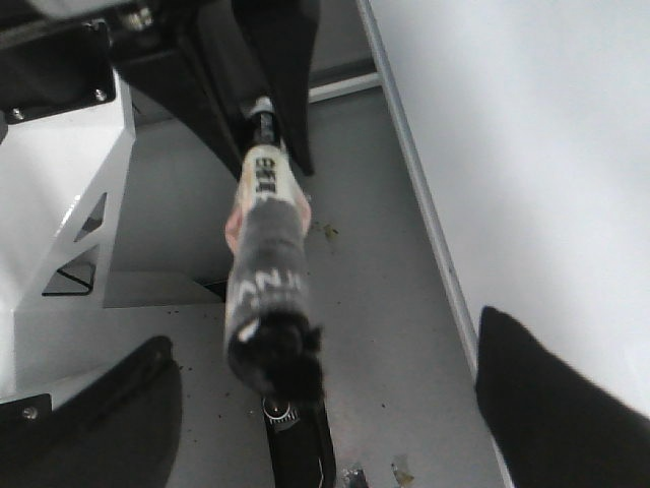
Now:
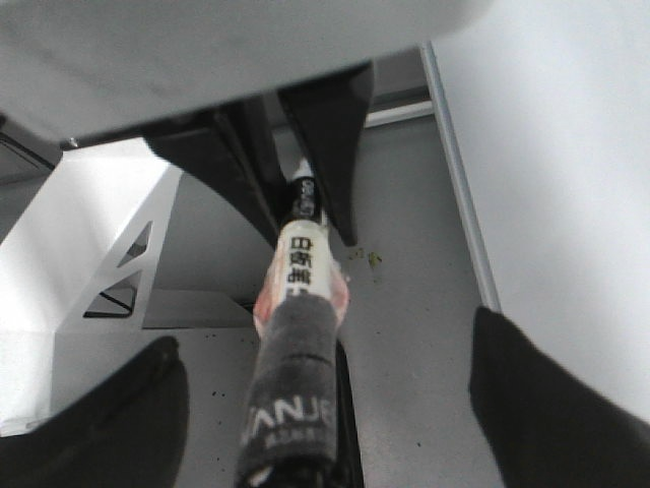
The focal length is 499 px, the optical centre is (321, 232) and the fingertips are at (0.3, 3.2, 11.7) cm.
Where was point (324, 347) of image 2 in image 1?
[293, 237]
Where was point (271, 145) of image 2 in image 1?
[228, 81]
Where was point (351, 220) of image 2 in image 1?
[308, 149]
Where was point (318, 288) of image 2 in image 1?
[283, 196]
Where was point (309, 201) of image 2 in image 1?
[268, 130]
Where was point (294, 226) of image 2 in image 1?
[256, 150]
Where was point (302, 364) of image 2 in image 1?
[276, 247]
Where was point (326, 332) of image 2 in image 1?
[294, 227]
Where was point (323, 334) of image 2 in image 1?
[292, 228]
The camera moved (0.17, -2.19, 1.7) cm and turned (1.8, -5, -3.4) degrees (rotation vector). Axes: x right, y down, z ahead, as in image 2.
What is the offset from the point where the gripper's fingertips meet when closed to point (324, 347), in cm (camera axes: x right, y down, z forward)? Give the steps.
Same point in image 1: (293, 237)
Lens distortion: small
Without the rotation = (293, 237) rotated by (-1.8, 5, 3.4) degrees = (336, 252)
Shift in y = 252 - 347 = -95 px
Pixels from centre = 252 - 232 = 20 px
Depth = (focal length * move down - pixels from centre * move ahead) / shift = (499 * (-2.19) - 20 * 1.7) / (-95) = (-1092.81 - 34) / (-95) = -1126.81 / (-95) = 11.9 cm
Right of the camera = (x - centre x) * depth / focal length = (324 - 321) * 11.9 / 499 = 0.1 cm
Down from the camera = (y - centre y) * depth / focal length = (347 - 232) * 11.9 / 499 = 2.7 cm
Offset = (right, down, depth) - fingertips = (0.1, 2.7, 11.9) - (0.3, 3.2, 11.7) = (-0.2, -0.5, 0.2) cm
Between the fingers? yes
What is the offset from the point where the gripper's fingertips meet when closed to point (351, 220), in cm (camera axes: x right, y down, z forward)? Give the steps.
Same point in image 1: (308, 149)
Lens distortion: small
Without the rotation = (308, 149) rotated by (-1.8, 5, 3.4) degrees = (356, 166)
Shift in y = 166 - 220 = -54 px
Pixels from centre = 166 - 232 = -66 px
Depth = (focal length * move down - pixels from centre * move ahead) / shift = (499 * (-2.19) - (-66) * 1.7) / (-54) = (-1092.81 - (-112.2)) / (-54) = -980.61 / (-54) = 18.2 cm
Right of the camera = (x - centre x) * depth / focal length = (351 - 321) * 18.2 / 499 = 1.1 cm
Down from the camera = (y - centre y) * depth / focal length = (220 - 232) * 18.2 / 499 = -0.4 cm
Offset = (right, down, depth) - fingertips = (1.1, -0.4, 18.2) - (0.3, 3.2, 11.7) = (0.8, -3.6, 6.5) cm
Between the fingers? no
